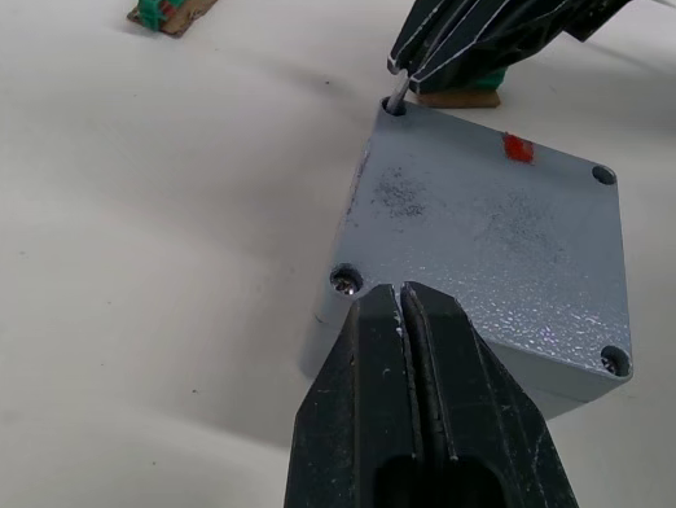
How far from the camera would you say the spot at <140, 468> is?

0.135 metres

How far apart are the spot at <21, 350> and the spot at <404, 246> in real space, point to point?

0.113 metres

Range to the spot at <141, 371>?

0.147 metres

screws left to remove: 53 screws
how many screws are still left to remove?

There are 53 screws left to remove.

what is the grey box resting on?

The grey box is resting on a whitish tabletop.

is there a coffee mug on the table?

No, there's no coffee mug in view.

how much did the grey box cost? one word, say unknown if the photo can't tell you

Unknown

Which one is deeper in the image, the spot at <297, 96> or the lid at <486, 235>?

the spot at <297, 96>

